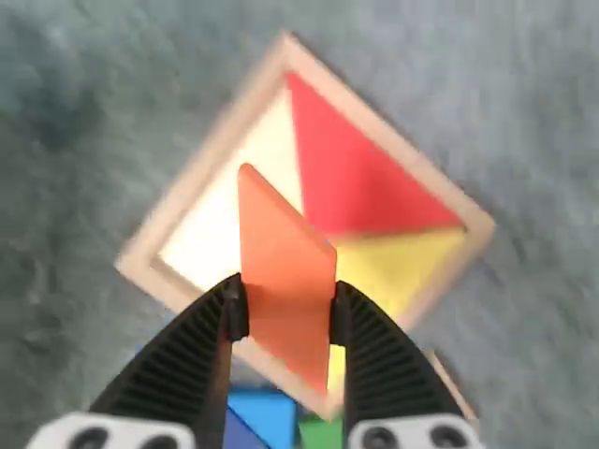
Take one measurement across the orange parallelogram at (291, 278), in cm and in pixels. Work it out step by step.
Actual span ≈ 2.8 cm
Edges: (240, 276), (335, 280)
Span in the image = √((335 - 240)² + (280 - 276)²) = 95 px
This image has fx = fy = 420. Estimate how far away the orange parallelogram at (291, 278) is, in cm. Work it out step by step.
Distance from the camera = focal length × actual span / span in the image = 420 × 2.8 / 95 = 12.4 cm
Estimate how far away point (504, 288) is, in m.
0.20
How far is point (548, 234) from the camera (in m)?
0.20
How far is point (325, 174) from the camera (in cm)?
17.9
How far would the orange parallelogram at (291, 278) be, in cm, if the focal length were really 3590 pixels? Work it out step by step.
Distance from the camera = focal length × actual span / span in the image = 3590 × 2.8 / 95 = 105.8 cm
